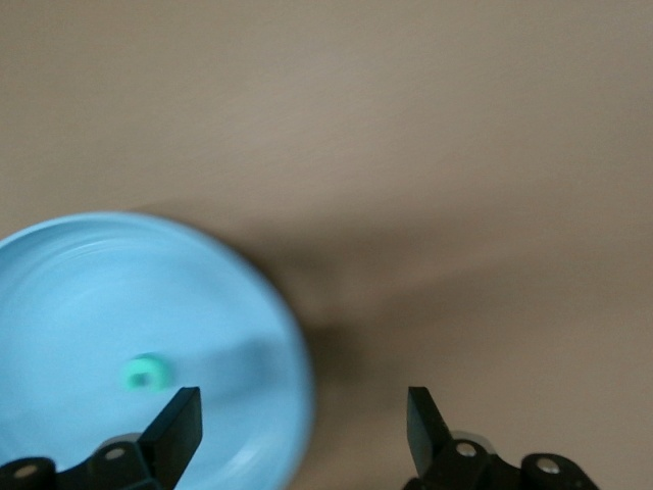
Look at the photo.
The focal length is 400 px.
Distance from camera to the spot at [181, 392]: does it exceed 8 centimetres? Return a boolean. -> true
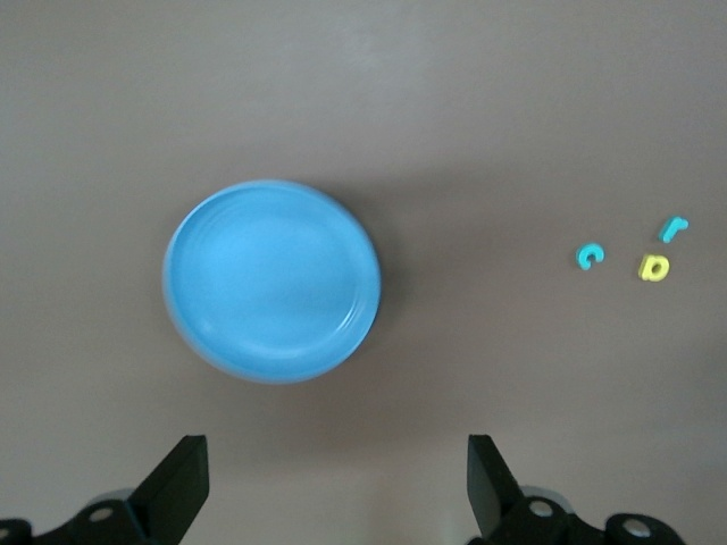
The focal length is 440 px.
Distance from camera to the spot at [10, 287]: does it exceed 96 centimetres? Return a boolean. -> false
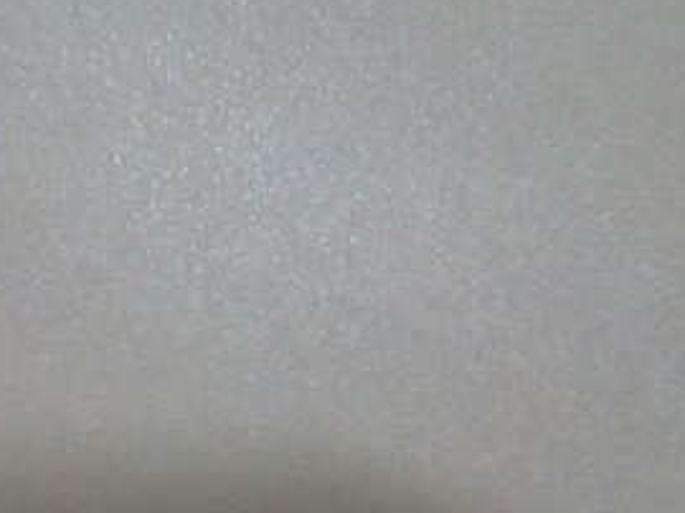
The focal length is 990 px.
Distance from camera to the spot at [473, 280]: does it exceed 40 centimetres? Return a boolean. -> false
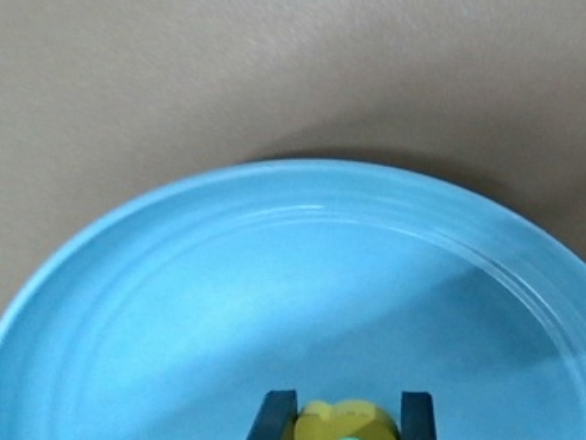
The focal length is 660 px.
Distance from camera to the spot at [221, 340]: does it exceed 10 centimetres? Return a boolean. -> true
